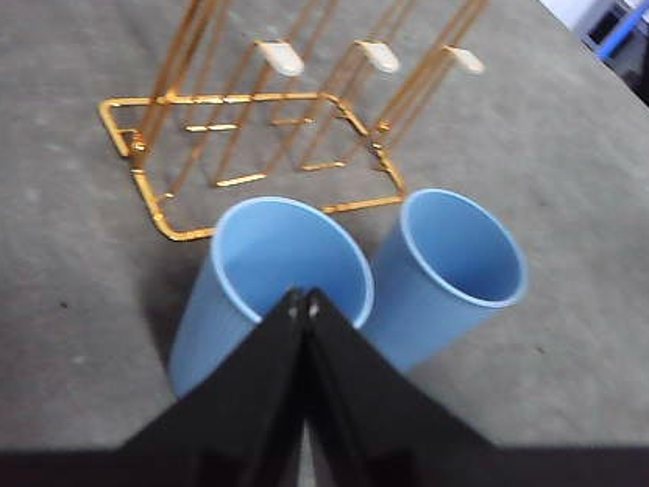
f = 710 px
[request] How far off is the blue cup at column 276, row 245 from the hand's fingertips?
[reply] 24.4 cm away.
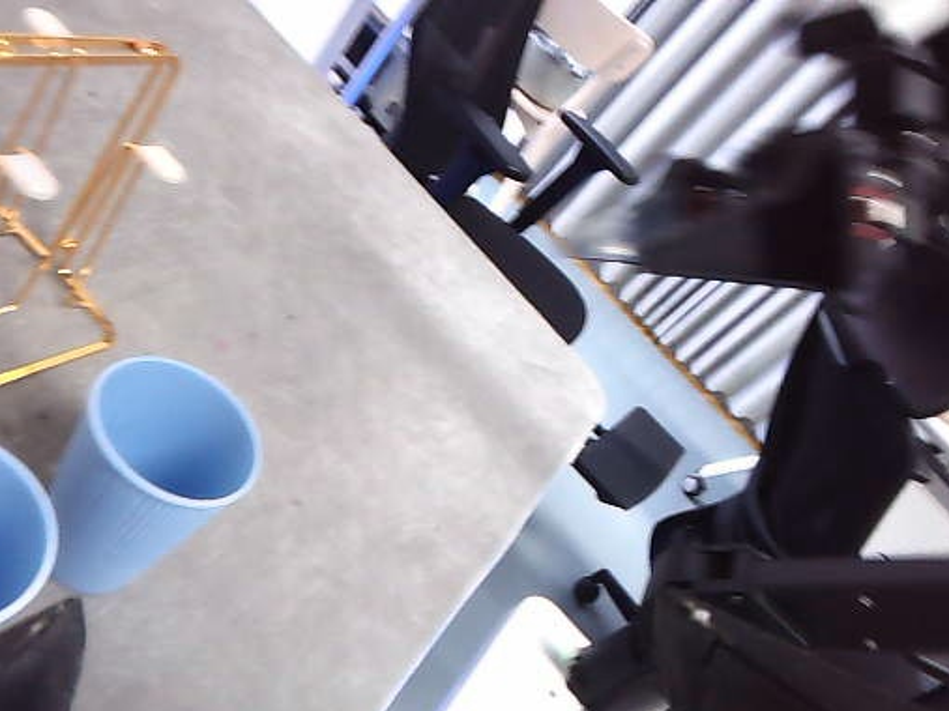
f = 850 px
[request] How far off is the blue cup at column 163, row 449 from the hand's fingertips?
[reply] 31.8 cm away.
